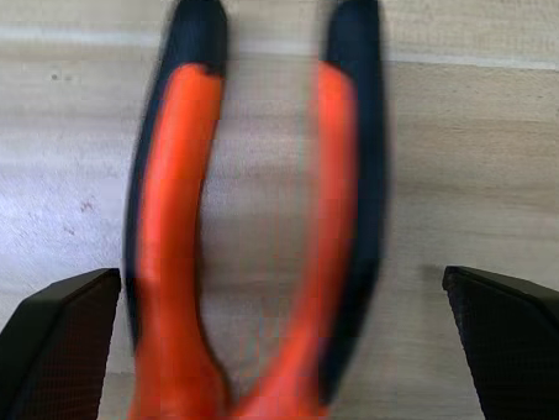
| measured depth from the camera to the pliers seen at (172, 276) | 10cm |
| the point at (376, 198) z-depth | 10cm |
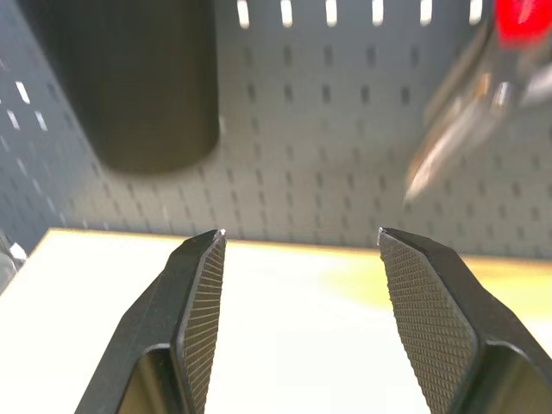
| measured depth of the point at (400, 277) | 9cm |
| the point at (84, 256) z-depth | 35cm |
